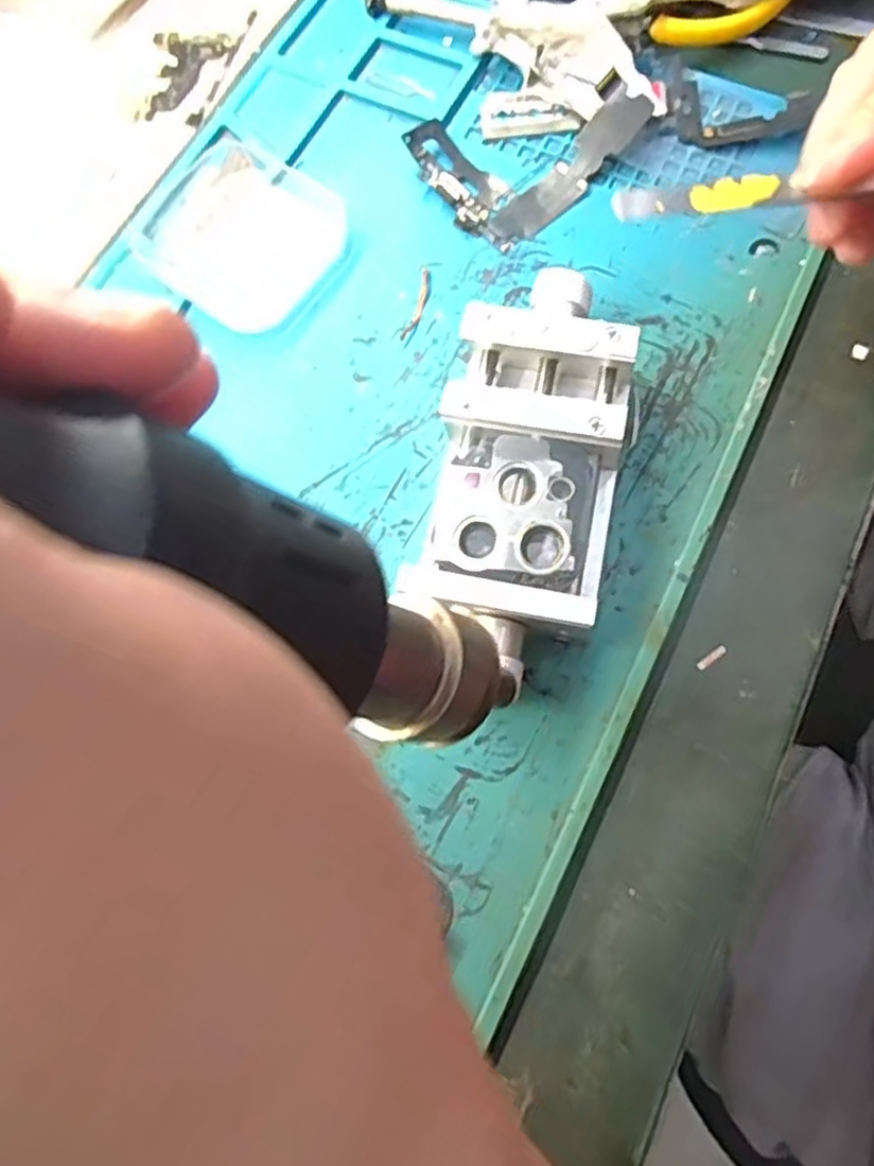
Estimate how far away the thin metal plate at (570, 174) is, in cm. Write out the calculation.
Opposite edges: (498, 243), (647, 98)
Real size ≈ 8.1 cm
Size in pixels = √((647 - 498)² + (243 - 98)²) = 208 px
Focal length ≈ 770 px
Distance = focal length · real size / size in pixels = 770 · 8.1 / 208 = 30.0 cm
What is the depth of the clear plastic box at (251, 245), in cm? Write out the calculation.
Opposite edges: (302, 171), (190, 304)
Real size ≈ 6.7 cm
Size in pixels = √((302 - 190)² + (304 - 171)²) = 174 px
Distance = focal length · real size / size in pixels = 770 · 6.7 / 174 = 29.6 cm
